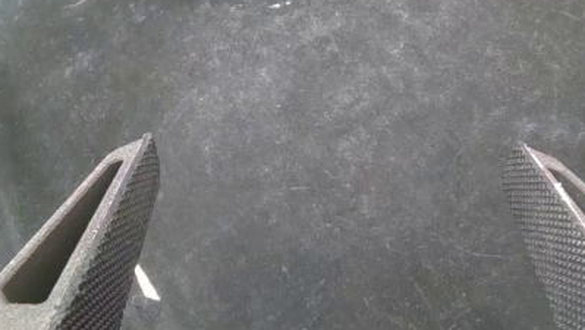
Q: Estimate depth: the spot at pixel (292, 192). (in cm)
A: 20.7
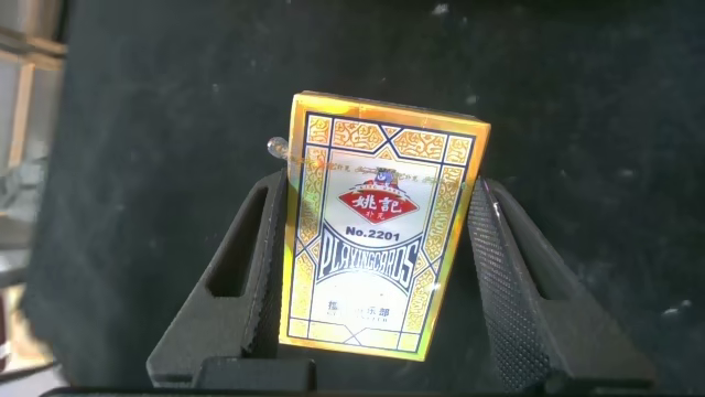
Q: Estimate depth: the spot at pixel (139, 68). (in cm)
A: 35.8
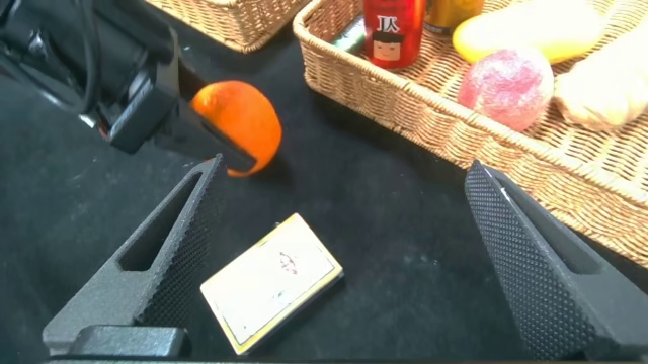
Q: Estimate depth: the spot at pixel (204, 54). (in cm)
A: 40.9
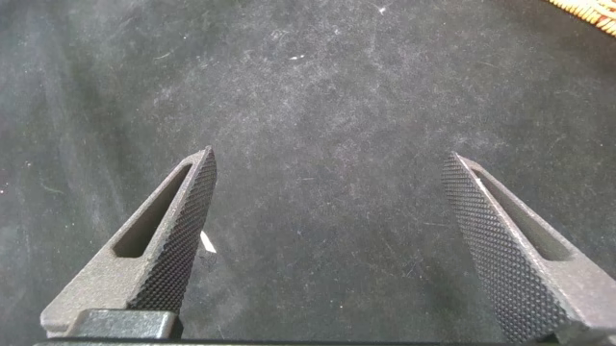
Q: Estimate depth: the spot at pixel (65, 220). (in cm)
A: 23.8
